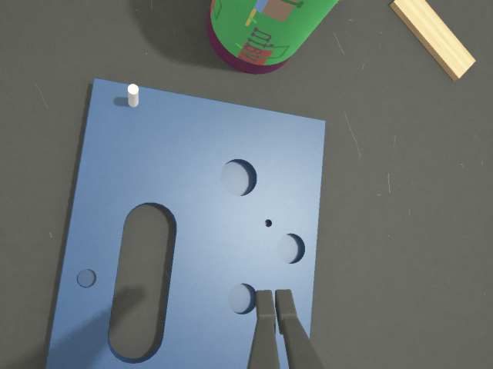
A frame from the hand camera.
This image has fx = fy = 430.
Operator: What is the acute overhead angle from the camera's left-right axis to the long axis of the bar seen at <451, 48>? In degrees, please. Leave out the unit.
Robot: 46
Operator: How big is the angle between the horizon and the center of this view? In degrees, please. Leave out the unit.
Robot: 74
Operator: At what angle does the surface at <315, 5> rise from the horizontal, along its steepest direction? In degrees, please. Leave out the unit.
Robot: 90
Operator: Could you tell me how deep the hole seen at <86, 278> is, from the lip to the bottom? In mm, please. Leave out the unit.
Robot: 4
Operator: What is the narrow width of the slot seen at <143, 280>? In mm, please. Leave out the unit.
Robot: 29
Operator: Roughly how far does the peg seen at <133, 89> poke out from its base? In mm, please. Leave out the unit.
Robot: 22
